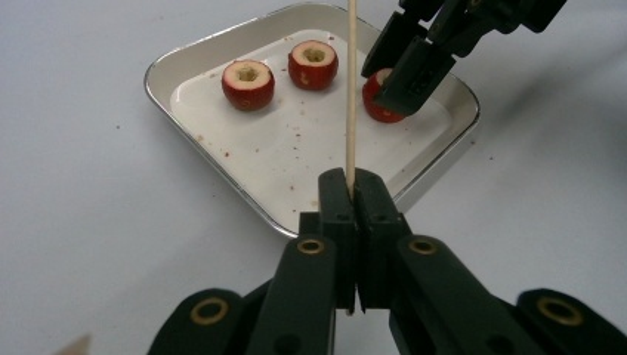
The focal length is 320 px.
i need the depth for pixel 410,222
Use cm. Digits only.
15.8

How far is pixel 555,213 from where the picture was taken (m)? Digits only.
0.170

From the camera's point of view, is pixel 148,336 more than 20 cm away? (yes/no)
No

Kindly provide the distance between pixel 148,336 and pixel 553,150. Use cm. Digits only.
23.7

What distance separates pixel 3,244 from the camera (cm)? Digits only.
13.2

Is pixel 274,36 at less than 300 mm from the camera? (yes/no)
Yes

